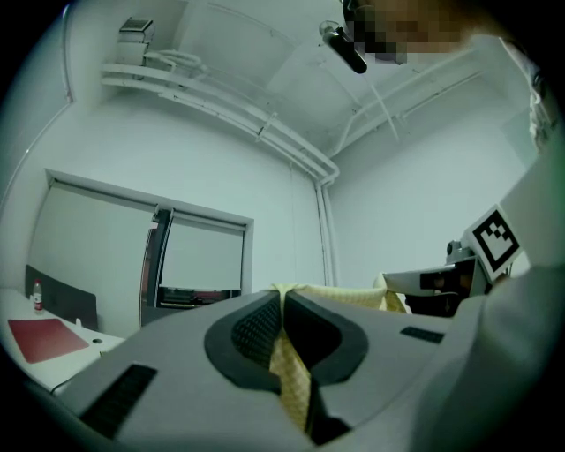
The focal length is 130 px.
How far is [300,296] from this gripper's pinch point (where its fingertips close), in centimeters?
1.4

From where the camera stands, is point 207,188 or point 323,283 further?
point 323,283

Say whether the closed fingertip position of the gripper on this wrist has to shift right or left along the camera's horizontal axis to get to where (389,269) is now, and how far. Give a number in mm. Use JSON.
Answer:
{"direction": "right", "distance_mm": 1292}

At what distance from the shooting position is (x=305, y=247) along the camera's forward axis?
62.98 inches

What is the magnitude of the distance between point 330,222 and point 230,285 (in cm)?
163.5

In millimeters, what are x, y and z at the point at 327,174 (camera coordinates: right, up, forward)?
(716, 816, 1983)

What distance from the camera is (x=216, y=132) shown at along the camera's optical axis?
1278mm

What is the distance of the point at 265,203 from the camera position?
4.614ft

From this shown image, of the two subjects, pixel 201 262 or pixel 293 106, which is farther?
pixel 293 106

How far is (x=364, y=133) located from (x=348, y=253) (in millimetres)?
2000

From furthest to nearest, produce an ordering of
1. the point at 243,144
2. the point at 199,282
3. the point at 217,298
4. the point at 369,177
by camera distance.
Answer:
the point at 369,177 > the point at 243,144 > the point at 217,298 > the point at 199,282

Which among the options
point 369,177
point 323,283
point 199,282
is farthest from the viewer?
point 369,177

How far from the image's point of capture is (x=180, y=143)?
3.221 feet

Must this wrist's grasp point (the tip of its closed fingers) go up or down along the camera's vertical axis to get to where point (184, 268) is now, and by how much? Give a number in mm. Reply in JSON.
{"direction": "down", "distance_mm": 297}

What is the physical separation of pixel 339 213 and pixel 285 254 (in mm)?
1210

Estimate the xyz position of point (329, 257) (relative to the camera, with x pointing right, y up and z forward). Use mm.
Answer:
(653, -443, 1777)

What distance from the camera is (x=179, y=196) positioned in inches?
34.93

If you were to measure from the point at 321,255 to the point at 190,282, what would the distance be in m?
1.535

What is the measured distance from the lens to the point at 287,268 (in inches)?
52.34

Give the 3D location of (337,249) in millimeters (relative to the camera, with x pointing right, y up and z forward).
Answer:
(813, -353, 1882)

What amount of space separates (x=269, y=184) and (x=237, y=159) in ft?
1.512

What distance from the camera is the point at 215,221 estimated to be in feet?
3.851

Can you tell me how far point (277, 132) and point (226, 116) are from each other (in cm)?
72.7

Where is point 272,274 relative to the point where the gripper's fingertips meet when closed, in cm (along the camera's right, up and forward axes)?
(-10.6, -39.9, 108.9)

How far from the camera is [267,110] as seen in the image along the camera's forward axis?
5.474 feet

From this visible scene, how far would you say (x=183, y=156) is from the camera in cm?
97.7
